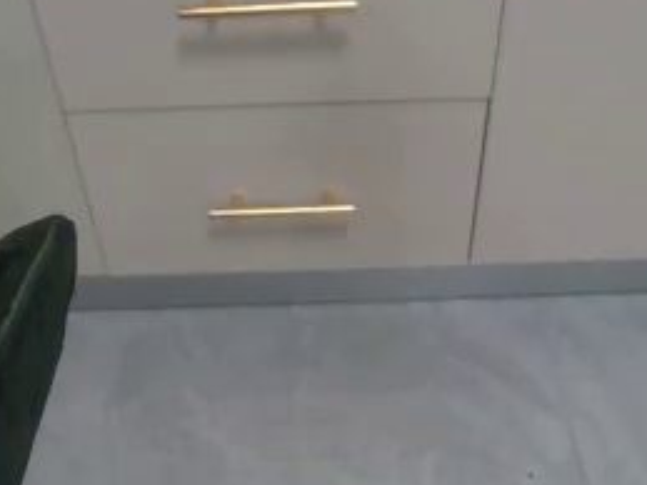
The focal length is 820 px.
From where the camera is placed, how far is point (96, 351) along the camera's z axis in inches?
36.24

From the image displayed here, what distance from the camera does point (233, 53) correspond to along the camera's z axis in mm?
754

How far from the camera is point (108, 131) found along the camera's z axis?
0.811 m

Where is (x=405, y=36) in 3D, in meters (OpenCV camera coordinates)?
(0.075, -0.190, 0.749)

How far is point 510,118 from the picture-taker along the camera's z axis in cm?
81.9

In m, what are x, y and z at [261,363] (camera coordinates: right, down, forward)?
(-0.070, 0.135, 0.913)

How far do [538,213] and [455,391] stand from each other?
219 millimetres

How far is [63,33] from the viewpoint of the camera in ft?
2.405

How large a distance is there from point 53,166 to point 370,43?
0.349m

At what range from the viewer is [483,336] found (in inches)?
37.16

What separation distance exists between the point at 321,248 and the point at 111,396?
28.5cm

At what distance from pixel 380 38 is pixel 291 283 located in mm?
351

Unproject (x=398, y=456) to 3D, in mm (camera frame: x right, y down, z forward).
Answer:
(76, 216, 823)

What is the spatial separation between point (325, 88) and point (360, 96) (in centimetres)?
3.6

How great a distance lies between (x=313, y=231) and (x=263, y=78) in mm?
212

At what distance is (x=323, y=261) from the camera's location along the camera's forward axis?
0.957 m

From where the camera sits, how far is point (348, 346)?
932 millimetres

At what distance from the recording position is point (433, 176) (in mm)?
868
